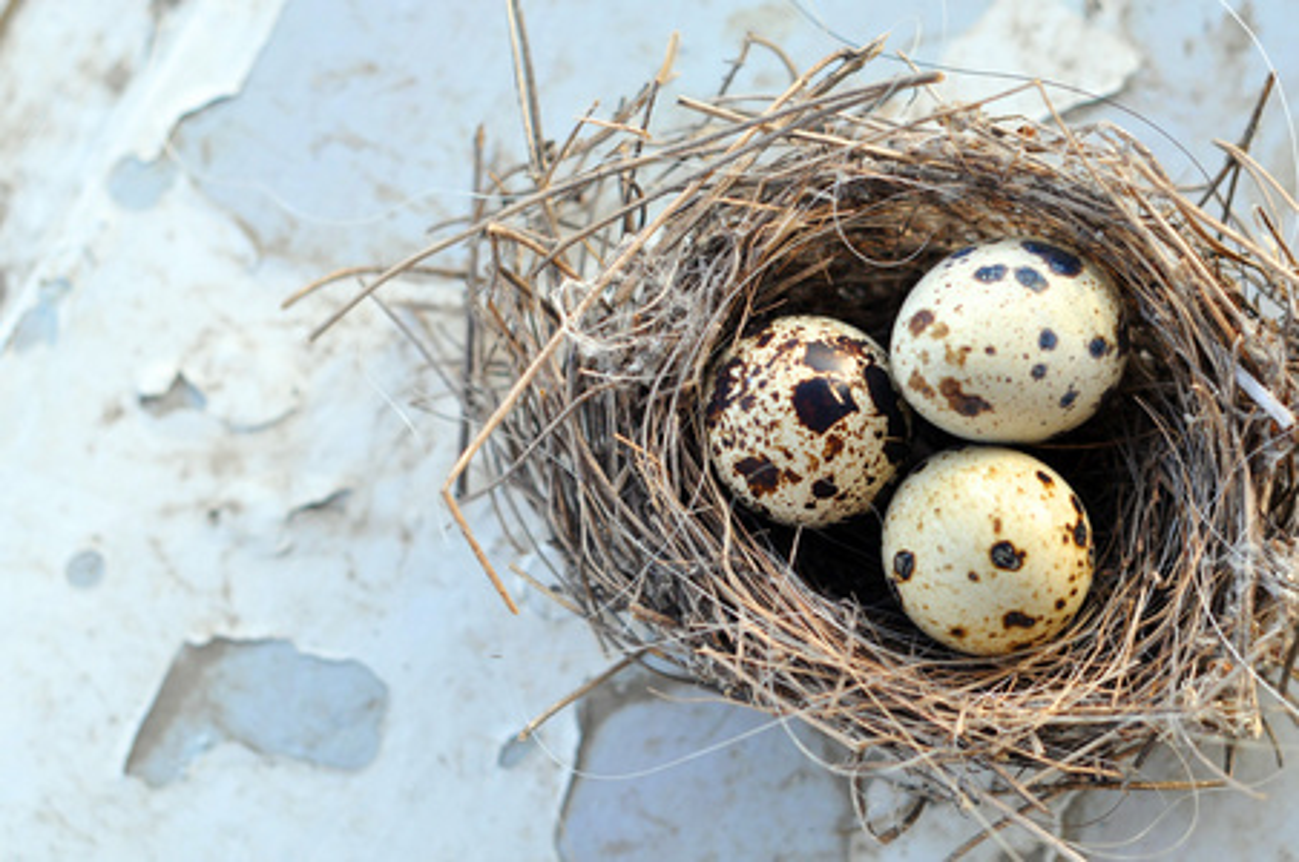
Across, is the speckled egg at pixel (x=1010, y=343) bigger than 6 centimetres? No.
